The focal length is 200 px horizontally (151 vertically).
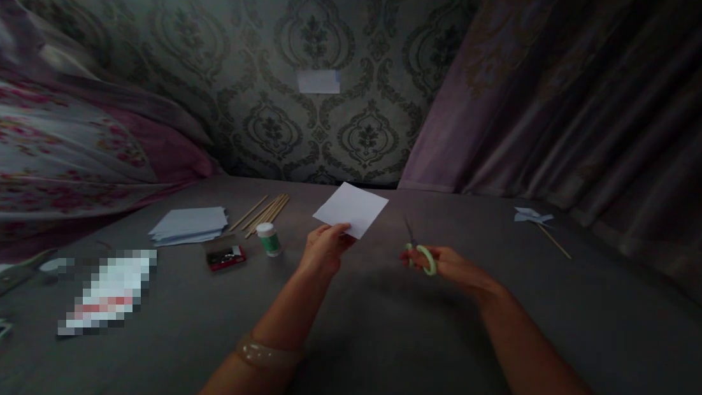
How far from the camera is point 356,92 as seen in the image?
2.072ft

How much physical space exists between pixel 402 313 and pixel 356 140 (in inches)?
26.56

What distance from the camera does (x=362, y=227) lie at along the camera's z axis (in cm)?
34.7

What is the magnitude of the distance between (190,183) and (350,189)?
61.3cm

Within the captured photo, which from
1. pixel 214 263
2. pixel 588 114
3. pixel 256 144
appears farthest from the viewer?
pixel 256 144

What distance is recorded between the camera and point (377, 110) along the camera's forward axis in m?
0.66

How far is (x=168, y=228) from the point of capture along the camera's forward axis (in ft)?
1.60

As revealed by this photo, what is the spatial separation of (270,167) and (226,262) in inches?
24.90

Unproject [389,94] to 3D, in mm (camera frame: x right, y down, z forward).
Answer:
(121, -417, 619)

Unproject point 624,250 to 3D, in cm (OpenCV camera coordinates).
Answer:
(67.6, 17.3, 45.6)

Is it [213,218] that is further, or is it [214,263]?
[213,218]

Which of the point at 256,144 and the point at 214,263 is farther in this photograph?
the point at 256,144

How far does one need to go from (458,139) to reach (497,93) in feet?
0.53

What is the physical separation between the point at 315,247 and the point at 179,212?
457 mm

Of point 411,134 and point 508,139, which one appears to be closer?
point 508,139

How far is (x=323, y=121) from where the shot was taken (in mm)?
718

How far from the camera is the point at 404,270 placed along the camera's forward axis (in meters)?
0.40

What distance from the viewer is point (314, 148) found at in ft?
2.63

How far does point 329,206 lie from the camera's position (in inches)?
14.43

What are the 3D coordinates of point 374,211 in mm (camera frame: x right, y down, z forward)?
(42, 32, 345)

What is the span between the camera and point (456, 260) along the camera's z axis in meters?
0.28

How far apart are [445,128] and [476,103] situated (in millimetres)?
104

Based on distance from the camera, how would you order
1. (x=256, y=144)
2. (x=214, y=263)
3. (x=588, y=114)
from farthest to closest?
(x=256, y=144), (x=588, y=114), (x=214, y=263)
